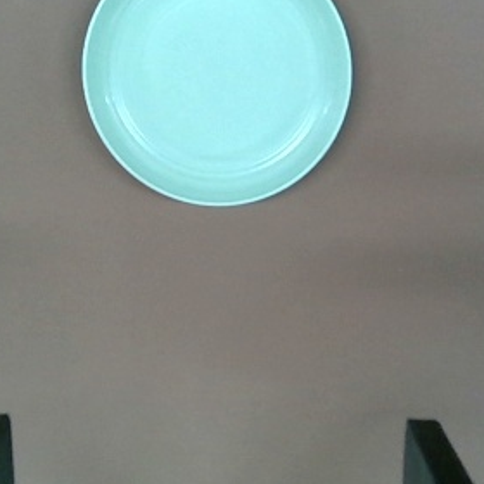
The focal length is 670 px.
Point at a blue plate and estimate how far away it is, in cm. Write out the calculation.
Pixel: (216, 59)
Edges: (83, 70), (350, 70)
Size in the image = 350 - 83 = 267 px
Real size ≈ 19.6 cm
Distance from the camera = focal length · real size / size in the image = 670 · 19.6 / 267 = 49.2 cm
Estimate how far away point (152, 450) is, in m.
0.619
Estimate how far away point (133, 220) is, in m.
0.552
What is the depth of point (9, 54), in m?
0.511
